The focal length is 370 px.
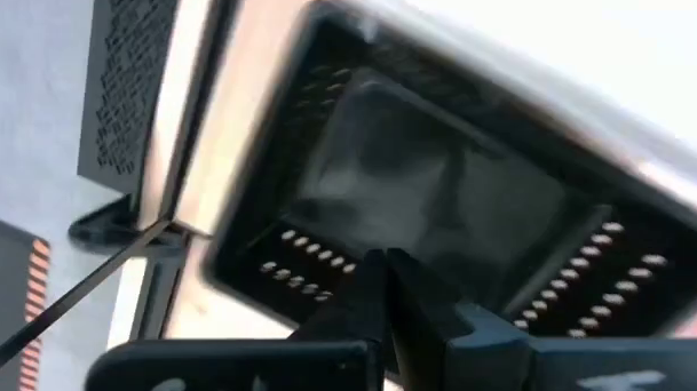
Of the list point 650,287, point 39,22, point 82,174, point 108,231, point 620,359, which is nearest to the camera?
point 620,359

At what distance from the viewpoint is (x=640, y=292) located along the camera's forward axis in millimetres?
136

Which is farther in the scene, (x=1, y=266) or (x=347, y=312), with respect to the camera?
(x=1, y=266)

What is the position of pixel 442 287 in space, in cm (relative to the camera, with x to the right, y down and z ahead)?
(2.0, 2.0, 7.9)

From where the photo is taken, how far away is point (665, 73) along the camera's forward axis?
157 millimetres

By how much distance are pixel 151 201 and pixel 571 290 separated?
257mm

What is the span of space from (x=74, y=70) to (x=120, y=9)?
845mm

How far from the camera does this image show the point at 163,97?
0.763 ft

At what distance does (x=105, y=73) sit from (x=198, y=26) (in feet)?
1.35

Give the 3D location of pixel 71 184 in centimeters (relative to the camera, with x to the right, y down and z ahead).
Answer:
(-96.6, -3.8, 128.2)

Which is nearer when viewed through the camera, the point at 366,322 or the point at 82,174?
the point at 366,322

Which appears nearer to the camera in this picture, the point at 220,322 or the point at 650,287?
the point at 650,287

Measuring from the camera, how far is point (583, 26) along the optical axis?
0.521 feet

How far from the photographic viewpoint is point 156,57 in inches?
19.73

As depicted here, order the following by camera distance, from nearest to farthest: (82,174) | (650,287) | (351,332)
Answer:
(351,332), (650,287), (82,174)

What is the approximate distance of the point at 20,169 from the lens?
1.29 meters

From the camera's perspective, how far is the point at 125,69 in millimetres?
514

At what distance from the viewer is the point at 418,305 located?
7.1 cm

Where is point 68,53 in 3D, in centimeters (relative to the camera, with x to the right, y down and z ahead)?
(-84.3, -42.8, 111.0)

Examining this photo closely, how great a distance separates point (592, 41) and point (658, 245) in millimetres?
89

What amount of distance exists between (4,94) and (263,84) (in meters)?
1.50

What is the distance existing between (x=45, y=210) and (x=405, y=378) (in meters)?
1.69

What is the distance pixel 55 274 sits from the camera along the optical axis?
145.5 cm
